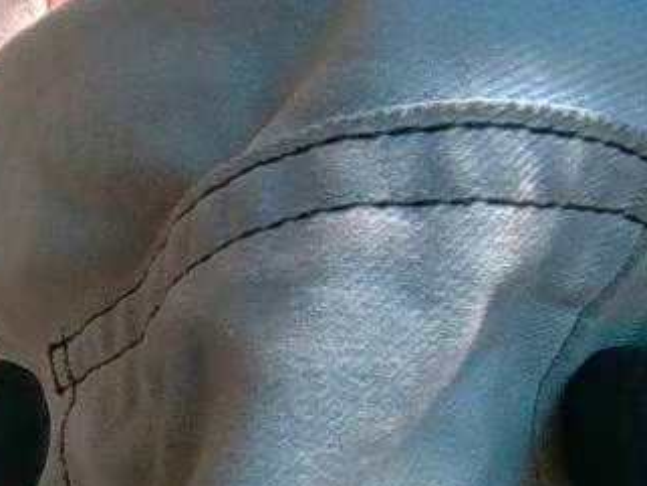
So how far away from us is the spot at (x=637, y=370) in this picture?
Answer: Around 9 centimeters.
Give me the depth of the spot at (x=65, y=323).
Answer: Roughly 11 centimeters from the viewpoint.
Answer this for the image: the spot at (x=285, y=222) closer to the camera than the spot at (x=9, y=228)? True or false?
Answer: true
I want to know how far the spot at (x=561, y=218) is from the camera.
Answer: 8 centimeters or so.
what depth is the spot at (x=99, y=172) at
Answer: The depth is 9 centimeters.
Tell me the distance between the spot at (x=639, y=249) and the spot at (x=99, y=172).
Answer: ~6 centimeters
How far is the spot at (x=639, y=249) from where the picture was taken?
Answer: Close to 9 centimeters.
